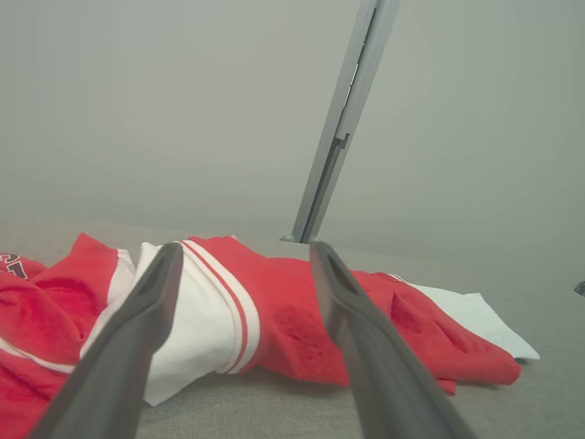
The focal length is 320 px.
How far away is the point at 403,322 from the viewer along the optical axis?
0.300m

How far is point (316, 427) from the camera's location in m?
0.208

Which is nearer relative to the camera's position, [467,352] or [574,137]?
[467,352]

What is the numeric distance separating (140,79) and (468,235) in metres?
0.872

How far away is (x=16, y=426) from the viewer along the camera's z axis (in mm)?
135

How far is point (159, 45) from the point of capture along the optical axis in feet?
1.765

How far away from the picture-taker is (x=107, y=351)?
6.1 cm

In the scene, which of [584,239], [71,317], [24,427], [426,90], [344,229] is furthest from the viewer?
[584,239]

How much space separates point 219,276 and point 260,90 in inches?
19.66

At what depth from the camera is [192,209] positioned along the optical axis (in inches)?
26.90

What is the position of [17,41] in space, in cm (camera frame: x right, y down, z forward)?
(-45.5, -29.9, 47.2)

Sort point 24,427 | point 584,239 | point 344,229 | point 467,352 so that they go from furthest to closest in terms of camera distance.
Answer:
point 584,239
point 344,229
point 467,352
point 24,427

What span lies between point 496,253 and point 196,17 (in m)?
0.954

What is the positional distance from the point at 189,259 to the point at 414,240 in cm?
76.5

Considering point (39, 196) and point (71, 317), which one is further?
point (39, 196)

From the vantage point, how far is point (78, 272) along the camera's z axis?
0.703 ft

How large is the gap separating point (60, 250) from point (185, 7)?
455mm

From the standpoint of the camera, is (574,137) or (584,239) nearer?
(574,137)

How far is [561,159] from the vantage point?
0.860 metres

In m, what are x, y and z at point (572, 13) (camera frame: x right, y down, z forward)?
(0.580, -0.427, 0.706)

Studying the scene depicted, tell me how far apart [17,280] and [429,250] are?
0.899 meters

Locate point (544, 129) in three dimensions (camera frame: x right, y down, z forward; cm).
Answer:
(59.0, -21.1, 81.3)

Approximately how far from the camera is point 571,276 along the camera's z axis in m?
1.066
